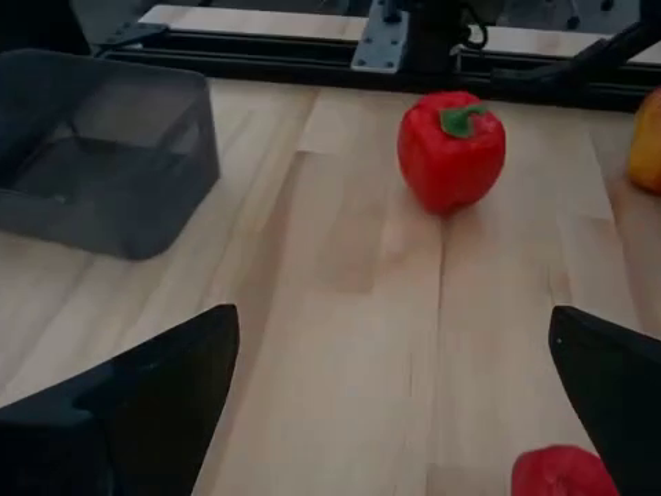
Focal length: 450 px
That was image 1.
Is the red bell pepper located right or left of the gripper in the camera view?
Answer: Right.
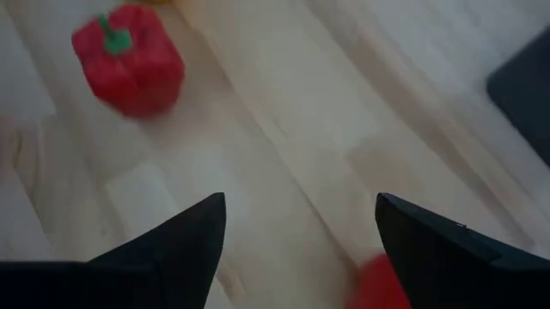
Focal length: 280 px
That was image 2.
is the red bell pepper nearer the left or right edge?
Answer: Left.
